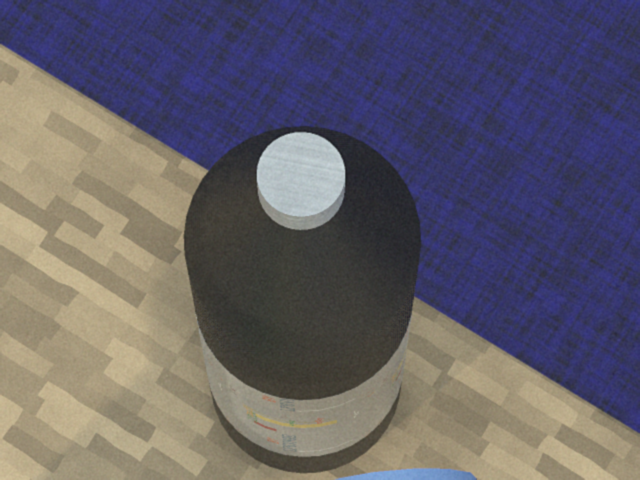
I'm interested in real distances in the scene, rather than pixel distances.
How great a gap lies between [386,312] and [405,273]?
16 mm

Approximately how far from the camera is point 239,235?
2.869 ft

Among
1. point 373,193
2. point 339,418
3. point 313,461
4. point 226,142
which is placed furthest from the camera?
point 226,142

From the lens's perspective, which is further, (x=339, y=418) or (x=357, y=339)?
(x=339, y=418)

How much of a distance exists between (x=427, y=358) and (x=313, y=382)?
0.200m

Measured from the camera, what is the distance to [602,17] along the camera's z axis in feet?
6.977

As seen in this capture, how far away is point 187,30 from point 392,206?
1.247m

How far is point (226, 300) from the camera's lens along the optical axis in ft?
2.938

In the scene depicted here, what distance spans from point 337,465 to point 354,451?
0.056 feet

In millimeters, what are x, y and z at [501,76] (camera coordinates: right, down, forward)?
(155, -140, 2112)

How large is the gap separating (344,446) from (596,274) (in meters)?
1.007

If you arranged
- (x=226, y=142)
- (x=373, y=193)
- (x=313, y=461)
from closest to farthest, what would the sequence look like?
(x=373, y=193), (x=313, y=461), (x=226, y=142)

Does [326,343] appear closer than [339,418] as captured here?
Yes

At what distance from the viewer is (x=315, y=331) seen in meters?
0.892

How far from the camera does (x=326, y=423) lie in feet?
3.357

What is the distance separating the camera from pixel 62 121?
1171 mm

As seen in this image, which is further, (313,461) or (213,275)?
(313,461)

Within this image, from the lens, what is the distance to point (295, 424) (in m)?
1.021

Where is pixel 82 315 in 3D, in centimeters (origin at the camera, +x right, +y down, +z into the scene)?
(-11.0, 3.5, 114.5)

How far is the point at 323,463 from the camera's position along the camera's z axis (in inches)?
43.54

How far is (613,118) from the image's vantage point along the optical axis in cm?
210.1

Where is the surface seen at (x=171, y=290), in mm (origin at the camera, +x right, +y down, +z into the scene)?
(-69, 23, 1148)

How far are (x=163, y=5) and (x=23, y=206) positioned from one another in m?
0.988
